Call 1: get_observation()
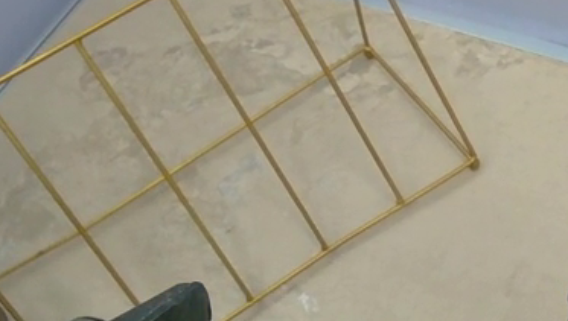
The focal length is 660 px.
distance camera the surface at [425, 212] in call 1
63.8 centimetres.
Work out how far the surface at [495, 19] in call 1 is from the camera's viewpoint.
74.0 centimetres.
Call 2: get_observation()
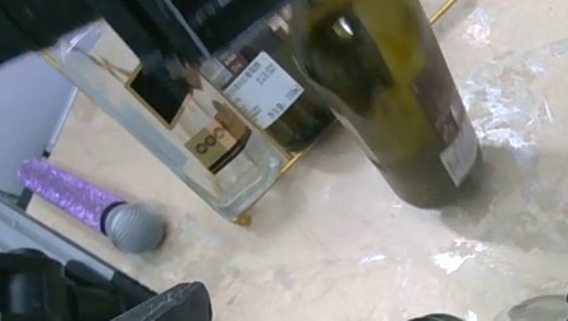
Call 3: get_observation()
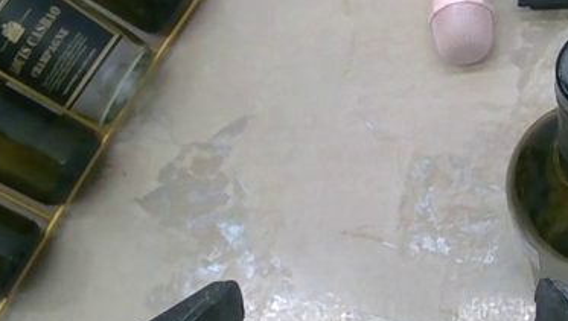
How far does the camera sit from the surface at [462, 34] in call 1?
74.6 centimetres.
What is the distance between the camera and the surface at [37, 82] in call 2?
90.2 centimetres.
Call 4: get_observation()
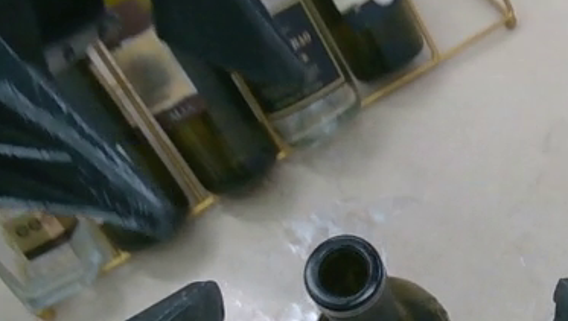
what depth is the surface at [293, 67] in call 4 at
28.0 centimetres.
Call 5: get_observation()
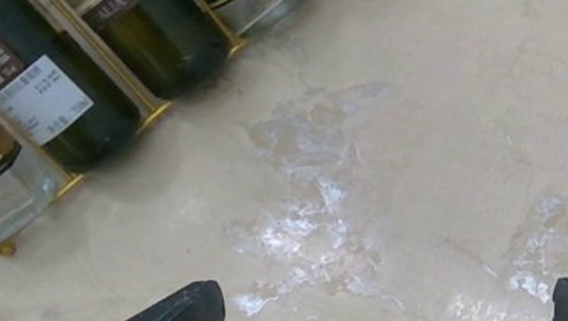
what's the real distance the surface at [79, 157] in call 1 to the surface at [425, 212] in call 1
40.1 centimetres.
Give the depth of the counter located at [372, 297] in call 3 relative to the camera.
47.5 centimetres.
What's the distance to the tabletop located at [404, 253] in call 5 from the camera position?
46.9 centimetres.
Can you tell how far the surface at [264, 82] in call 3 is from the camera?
57.6 centimetres.
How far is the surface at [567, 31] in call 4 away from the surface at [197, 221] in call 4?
39.3 centimetres.
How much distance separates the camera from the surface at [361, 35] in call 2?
33.5 centimetres.
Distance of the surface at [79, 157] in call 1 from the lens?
79.5 centimetres.
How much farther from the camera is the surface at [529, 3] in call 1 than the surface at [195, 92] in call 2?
13.9 centimetres.
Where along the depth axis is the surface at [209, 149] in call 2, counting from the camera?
57.7 centimetres.
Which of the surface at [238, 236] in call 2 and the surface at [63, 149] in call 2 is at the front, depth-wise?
The surface at [238, 236] in call 2.
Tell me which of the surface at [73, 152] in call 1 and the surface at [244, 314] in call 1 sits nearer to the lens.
The surface at [244, 314] in call 1.
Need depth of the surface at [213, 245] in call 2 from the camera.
65.8 centimetres.
